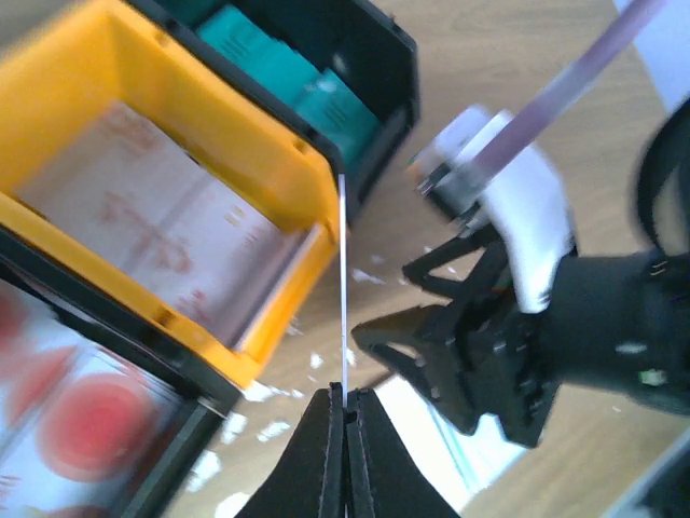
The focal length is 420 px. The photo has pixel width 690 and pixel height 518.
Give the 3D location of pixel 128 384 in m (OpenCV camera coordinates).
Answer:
(-0.117, 0.066, 0.229)

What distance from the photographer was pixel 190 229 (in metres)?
0.259

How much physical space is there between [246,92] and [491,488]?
0.318 metres

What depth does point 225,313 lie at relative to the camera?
0.839ft

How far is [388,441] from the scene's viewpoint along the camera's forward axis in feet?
0.220

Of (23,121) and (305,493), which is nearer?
(305,493)

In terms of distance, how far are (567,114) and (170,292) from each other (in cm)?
44.7

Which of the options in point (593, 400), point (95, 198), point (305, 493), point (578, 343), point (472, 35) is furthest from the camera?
point (472, 35)

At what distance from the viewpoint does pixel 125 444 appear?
0.224m

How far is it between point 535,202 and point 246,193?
0.591ft

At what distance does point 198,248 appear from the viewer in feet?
0.844

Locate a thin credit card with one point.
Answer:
(343,281)

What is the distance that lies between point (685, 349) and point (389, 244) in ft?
0.691

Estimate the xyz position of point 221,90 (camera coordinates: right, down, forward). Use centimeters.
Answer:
(-6.3, -9.0, 21.9)

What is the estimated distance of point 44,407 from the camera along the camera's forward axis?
0.212m

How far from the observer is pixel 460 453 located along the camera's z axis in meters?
0.303

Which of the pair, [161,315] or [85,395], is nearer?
[161,315]

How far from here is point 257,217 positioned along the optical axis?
0.912 ft
